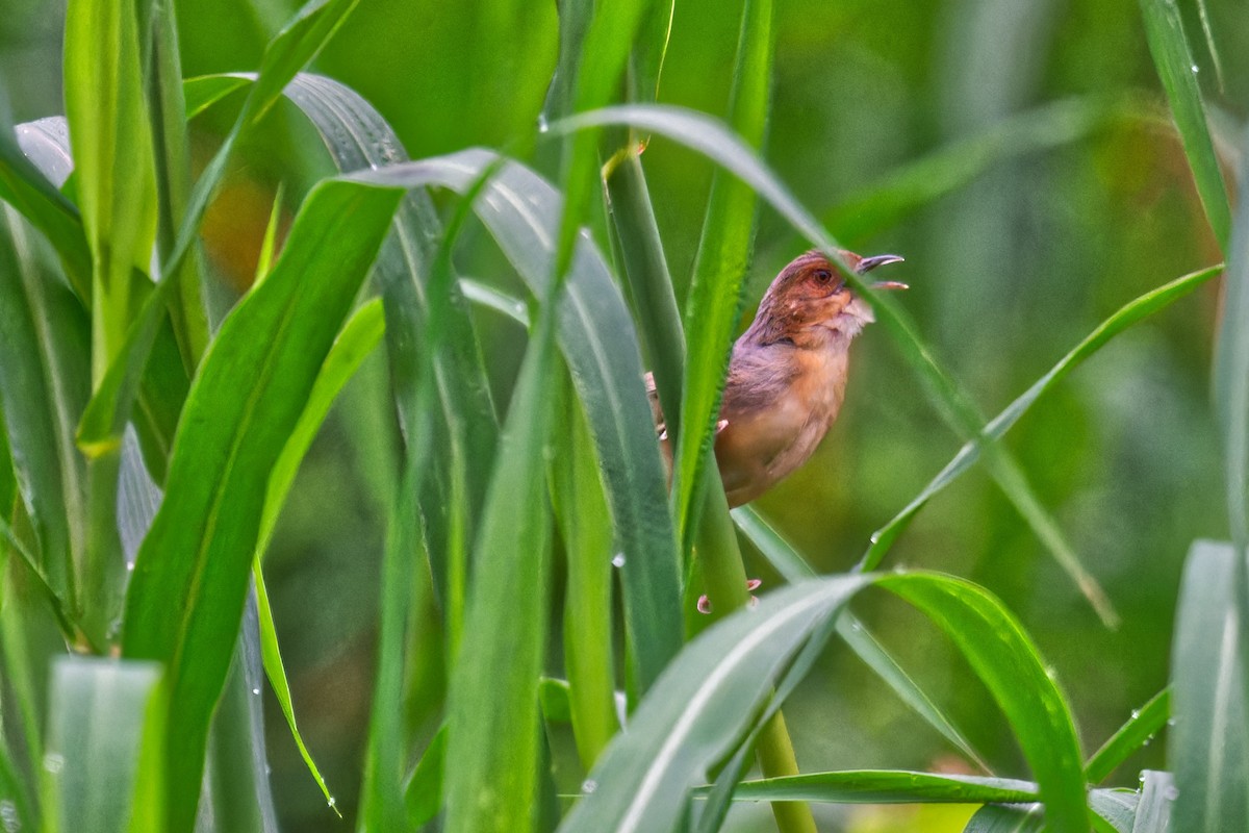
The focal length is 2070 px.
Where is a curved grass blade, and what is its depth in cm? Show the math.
Position in the image: (882, 305)
Edges: (657, 105), (1112, 620)
Size in the image = √((1112 - 657)² + (620 - 105)²) = 687 px
True size ≈ 12.7 cm
Distance = focal length × true size / size in the image = 2070 × 12.7 / 687 = 38.3 cm
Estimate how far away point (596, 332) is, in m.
0.41
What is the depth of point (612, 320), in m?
0.41
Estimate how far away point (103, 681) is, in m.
0.38
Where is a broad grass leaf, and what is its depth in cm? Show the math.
Position in the image: (592, 382)
Edges: (491, 154), (679, 645)
Size in the image = √((679 - 491)² + (645 - 154)²) = 526 px
True size ≈ 10.3 cm
Distance = focal length × true size / size in the image = 2070 × 10.3 / 526 = 40.5 cm
